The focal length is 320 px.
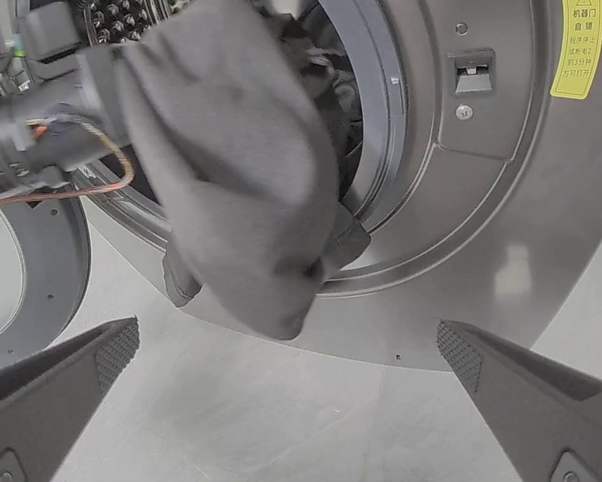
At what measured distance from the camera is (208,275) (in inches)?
5.32

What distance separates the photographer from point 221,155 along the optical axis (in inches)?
4.99

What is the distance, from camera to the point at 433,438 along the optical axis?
420 mm

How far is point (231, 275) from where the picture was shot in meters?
0.132

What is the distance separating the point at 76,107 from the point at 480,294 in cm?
32.0

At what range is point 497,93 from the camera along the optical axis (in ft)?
0.412

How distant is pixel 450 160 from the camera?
0.168 metres

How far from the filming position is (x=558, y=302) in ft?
0.794

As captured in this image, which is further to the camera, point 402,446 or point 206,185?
point 402,446

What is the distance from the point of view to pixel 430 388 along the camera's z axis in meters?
0.464

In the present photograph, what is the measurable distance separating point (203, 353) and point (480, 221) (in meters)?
0.560

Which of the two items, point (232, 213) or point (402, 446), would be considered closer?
point (232, 213)

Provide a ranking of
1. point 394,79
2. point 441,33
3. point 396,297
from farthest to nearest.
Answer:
1. point 396,297
2. point 394,79
3. point 441,33

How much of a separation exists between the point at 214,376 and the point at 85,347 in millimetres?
553

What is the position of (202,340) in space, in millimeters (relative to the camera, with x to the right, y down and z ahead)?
(-191, 202, 629)

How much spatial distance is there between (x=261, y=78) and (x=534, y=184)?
15.9 centimetres

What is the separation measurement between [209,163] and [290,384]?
48.8cm

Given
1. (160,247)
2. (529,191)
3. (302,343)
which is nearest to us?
(529,191)

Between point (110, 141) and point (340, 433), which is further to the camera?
point (340, 433)

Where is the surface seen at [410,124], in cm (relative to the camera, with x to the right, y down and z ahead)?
(5.8, -5.9, 15.6)

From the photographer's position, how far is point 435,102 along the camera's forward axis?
0.141m

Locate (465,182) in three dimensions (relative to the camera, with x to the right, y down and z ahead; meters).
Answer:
(0.097, -0.031, 0.176)

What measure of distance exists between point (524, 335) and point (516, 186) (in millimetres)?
225
